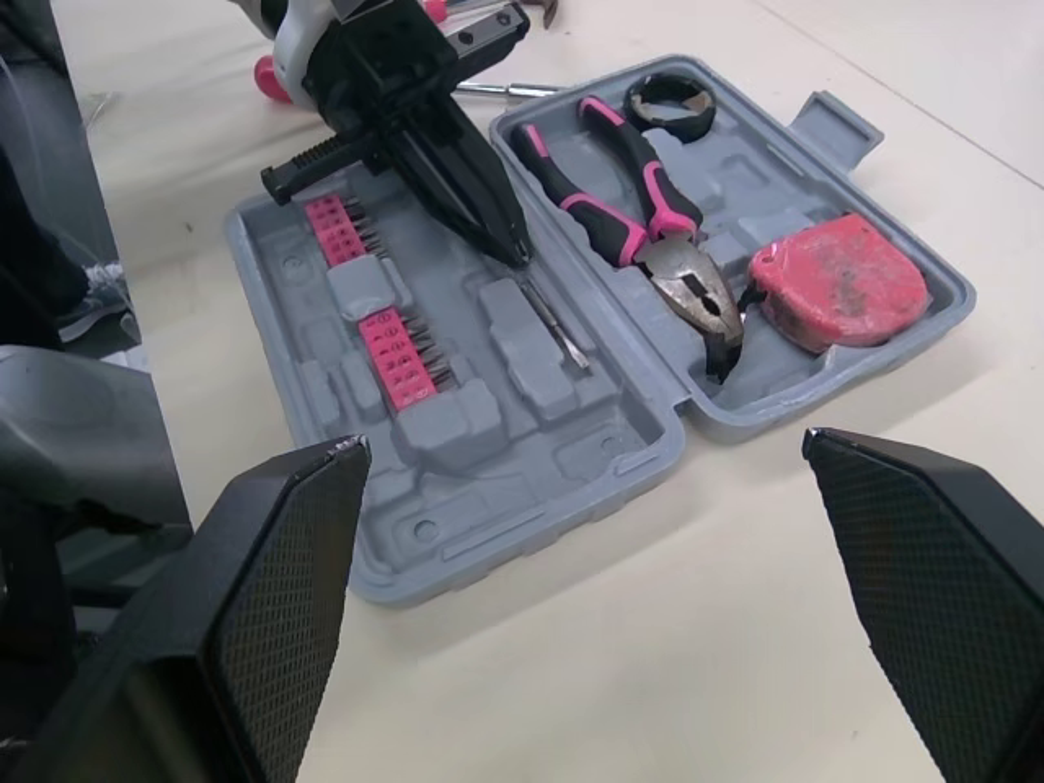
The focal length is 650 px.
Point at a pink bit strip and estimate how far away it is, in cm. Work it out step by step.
Pixel: (403, 376)
Endpoints: (377, 368), (415, 349)
Size in pixels = √((415 − 377)² + (368 − 349)²) = 42 px
Real size ≈ 1.6 cm
Distance = focal length × real size / size in pixels = 650 × 1.6 / 42 = 24.8 cm
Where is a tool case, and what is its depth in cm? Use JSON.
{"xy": [519, 455], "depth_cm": 22.5}
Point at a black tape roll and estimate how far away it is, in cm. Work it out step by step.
Pixel: (676, 90)
Endpoints: (627, 92), (713, 117)
Size in pixels = √((713 − 627)² + (117 − 92)²) = 90 px
Real size ≈ 4.5 cm
Distance = focal length × real size / size in pixels = 650 × 4.5 / 90 = 32.5 cm
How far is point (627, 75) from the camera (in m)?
0.329
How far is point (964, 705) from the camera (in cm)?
6.7
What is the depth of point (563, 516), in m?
0.201
